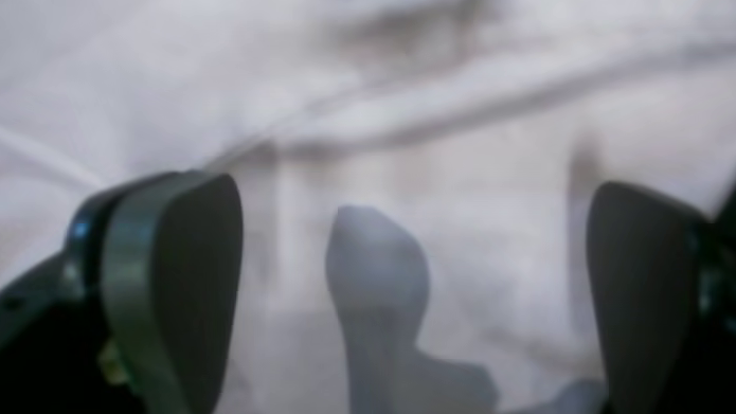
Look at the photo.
distance the point at column 460, row 258 to the point at column 87, row 150 (mm): 126
distance from camera to the point at column 584, row 55 (mm): 132
the point at column 563, row 115 camera distance (mm): 136
